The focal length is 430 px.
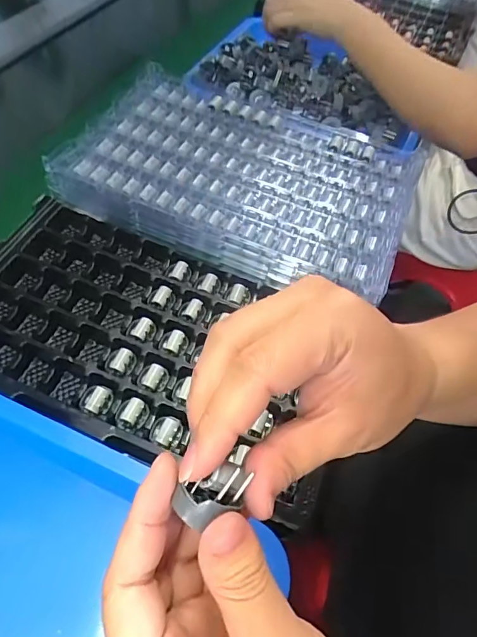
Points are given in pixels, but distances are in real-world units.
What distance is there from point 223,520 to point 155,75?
1.867 feet

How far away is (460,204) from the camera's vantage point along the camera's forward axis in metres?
0.767

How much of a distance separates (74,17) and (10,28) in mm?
198

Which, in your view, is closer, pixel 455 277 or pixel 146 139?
pixel 146 139

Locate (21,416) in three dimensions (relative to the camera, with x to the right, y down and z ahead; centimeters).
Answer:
(-16.8, 7.6, 33.6)

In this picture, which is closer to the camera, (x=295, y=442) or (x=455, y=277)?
(x=295, y=442)

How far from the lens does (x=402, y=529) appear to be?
0.968 ft

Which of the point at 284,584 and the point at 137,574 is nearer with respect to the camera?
the point at 137,574

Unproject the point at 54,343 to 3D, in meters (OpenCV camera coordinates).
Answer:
(-0.173, 0.023, 0.408)

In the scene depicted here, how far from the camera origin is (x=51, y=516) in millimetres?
340

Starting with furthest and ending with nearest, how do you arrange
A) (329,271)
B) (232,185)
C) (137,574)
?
1. (232,185)
2. (329,271)
3. (137,574)

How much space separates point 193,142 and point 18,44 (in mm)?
1257

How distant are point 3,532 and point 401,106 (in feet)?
2.160

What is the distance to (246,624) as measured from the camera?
15.7 centimetres

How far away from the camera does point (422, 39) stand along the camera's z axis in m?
0.810

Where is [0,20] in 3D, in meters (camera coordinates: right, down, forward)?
(-0.712, -0.889, 1.299)

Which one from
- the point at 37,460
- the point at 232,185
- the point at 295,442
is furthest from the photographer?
the point at 232,185

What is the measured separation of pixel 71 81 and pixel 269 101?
1291 millimetres

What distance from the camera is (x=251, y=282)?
1.431ft

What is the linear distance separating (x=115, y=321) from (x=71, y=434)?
0.127 metres

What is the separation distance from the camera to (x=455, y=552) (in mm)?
276

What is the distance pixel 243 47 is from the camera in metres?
0.619

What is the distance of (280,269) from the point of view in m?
0.424
